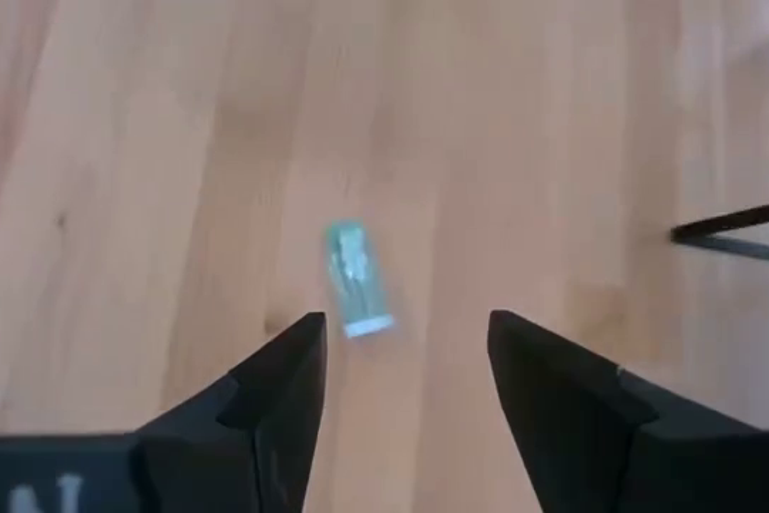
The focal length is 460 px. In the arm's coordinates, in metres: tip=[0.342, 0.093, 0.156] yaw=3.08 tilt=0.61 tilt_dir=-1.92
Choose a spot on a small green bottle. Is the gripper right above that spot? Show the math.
Small green bottle: pixel (353, 270)
Spot straight below the gripper: (338, 349)
Offset right in the picture ≈ 0.008 m
Offset up in the picture ≈ 0.047 m
Picture right, in the arm's axes = (cos(yaw), sin(yaw)) = (cos(3.08), sin(3.08)) = (-0.998, 0.062)
Picture up, in the arm's axes = (-sin(yaw), cos(yaw)) = (-0.062, -0.998)
Move = offset right * picture right + offset up * picture up = 0.008 * (-0.998, 0.062) + 0.047 * (-0.062, -0.998) = (-0.011, -0.046) m
New position = tip + move = (0.342, 0.093) + (-0.011, -0.046) = (0.331, 0.047) m
Distance to move = sqrt((-0.011)^2 + (-0.046)^2) = 0.047 m
Lined up (within 0.02 m)? 0.047 >= 0.02, so no
